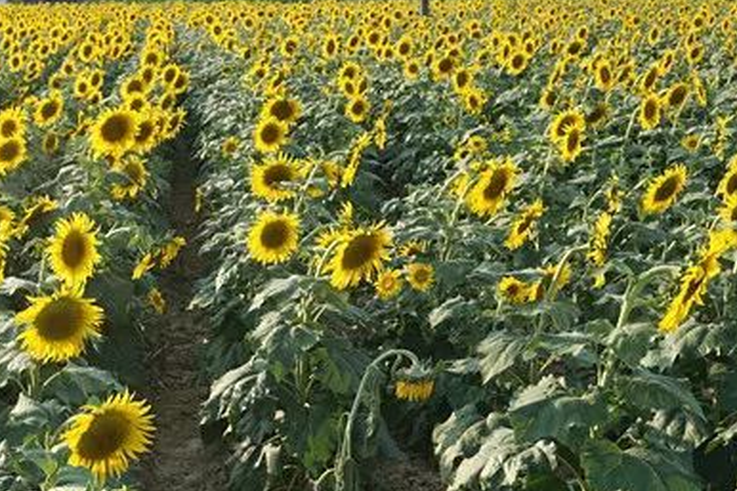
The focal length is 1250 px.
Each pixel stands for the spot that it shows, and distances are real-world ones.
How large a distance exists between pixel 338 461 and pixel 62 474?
200cm

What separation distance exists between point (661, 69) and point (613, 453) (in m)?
9.20

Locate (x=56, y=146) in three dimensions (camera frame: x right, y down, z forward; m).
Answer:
(-2.34, -0.75, 9.30)

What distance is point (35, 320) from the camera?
3.85m

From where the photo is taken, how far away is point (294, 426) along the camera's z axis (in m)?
4.98

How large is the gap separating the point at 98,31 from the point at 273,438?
14.9 m

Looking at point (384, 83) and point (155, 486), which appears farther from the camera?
point (384, 83)

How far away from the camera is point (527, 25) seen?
2168cm

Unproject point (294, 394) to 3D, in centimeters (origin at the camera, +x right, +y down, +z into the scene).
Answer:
(-30, 61, 508)

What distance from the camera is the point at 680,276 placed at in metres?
4.68

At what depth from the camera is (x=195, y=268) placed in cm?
1042

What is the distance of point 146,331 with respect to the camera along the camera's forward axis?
7.81 meters

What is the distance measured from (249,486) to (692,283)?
203 cm

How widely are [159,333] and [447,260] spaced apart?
2926 mm

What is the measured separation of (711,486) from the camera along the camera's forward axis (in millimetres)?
5300

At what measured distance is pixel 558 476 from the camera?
396 cm

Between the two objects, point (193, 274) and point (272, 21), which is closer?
point (193, 274)

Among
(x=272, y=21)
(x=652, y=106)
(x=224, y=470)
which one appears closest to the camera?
(x=224, y=470)

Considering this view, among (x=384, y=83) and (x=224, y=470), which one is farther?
(x=384, y=83)

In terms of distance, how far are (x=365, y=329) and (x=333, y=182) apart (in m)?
1.18

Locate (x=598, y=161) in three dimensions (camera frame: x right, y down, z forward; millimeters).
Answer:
(1663, -603, 9496)

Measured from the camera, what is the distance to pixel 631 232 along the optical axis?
23.3ft

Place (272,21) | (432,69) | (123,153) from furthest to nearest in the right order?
1. (272,21)
2. (432,69)
3. (123,153)
